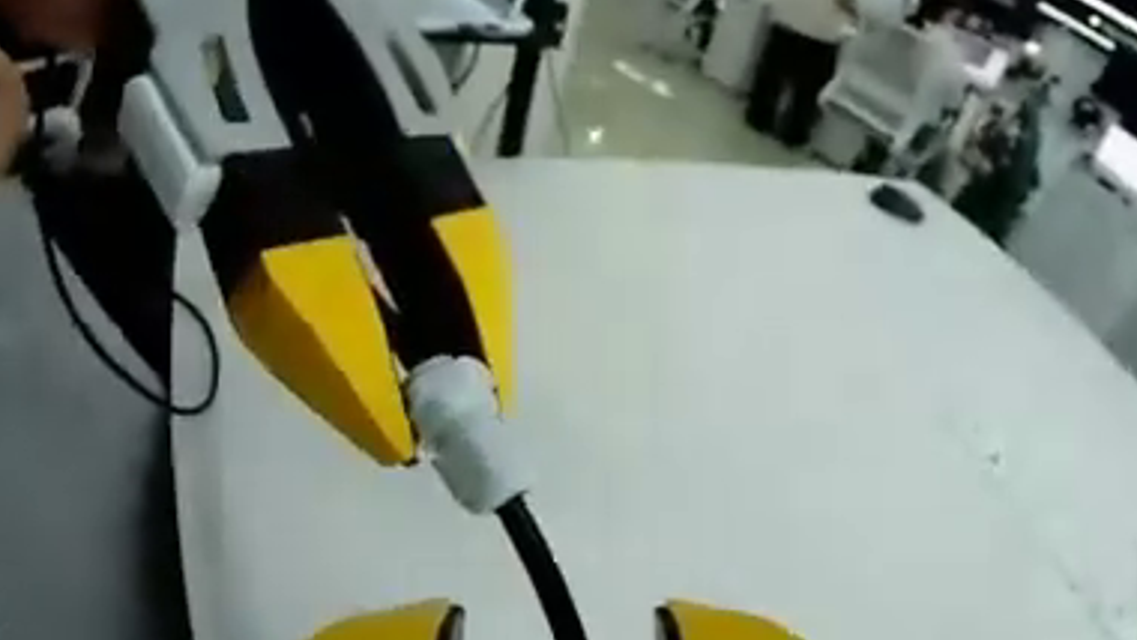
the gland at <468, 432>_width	1.6 centimetres.
